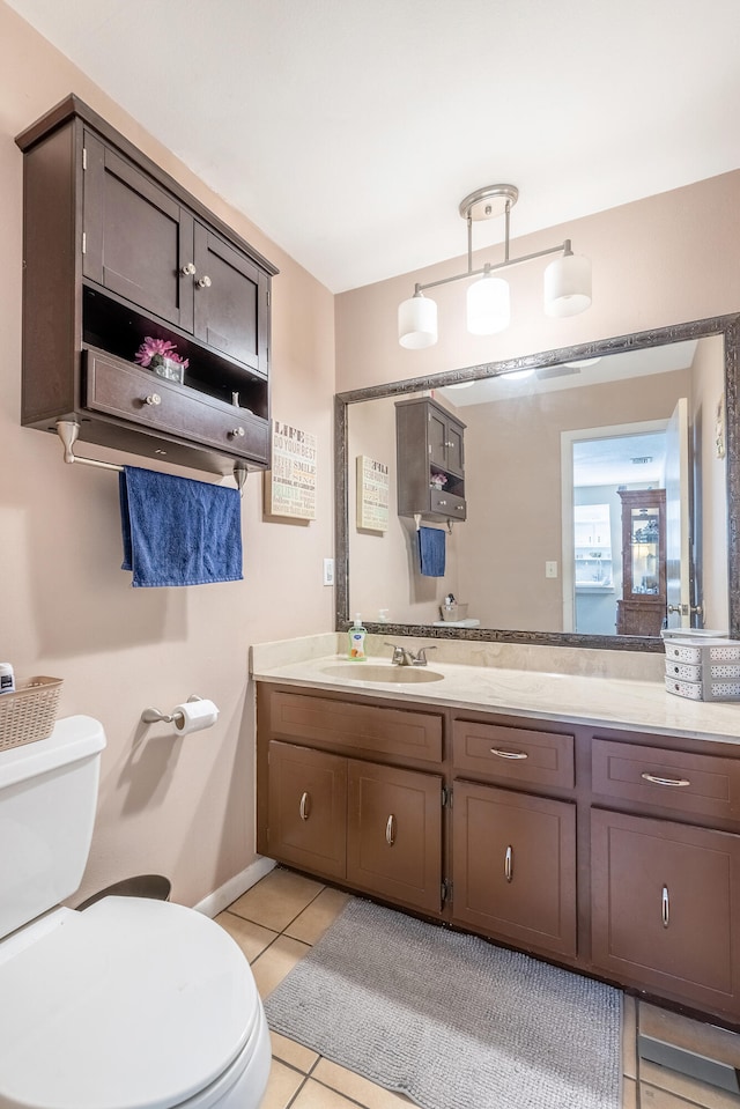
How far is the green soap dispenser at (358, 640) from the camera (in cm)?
218.4
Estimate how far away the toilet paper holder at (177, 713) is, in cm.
150.8
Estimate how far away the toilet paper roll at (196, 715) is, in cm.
150.5
